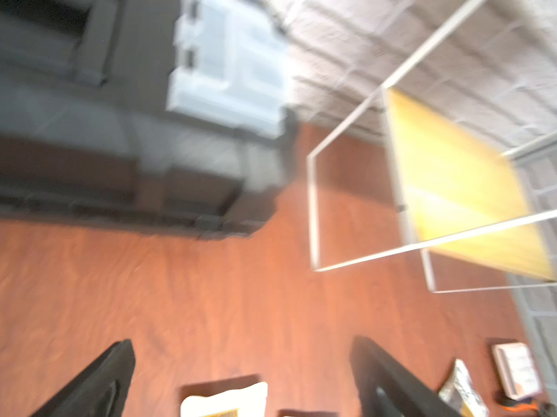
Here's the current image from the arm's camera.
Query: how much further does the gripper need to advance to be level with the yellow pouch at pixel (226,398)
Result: 0.082 metres more.
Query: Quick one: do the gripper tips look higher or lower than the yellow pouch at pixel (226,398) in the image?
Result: The gripper tips are higher in the image.
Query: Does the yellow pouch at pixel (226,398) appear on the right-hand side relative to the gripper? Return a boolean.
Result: false
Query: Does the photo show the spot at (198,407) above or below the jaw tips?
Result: In the photo, the spot at (198,407) is below the jaw tips.
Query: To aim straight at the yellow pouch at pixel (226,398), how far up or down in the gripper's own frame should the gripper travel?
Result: Shift 0.198 metres down to line up.
